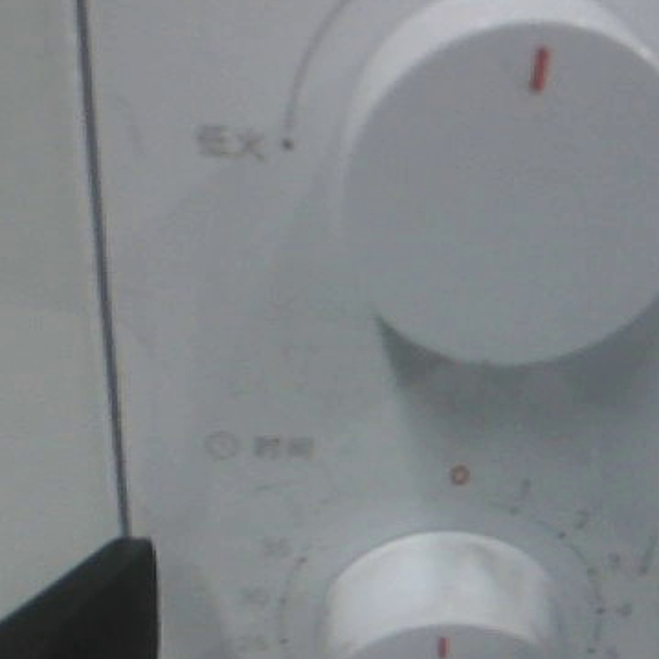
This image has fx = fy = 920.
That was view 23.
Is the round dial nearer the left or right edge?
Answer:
right
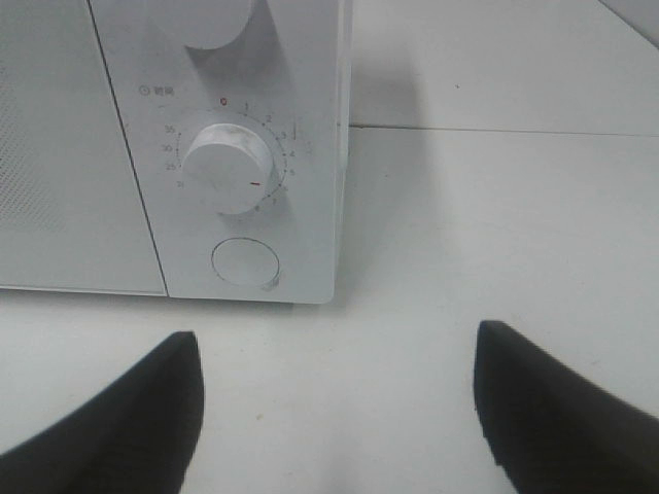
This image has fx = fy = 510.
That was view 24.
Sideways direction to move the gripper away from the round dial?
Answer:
right
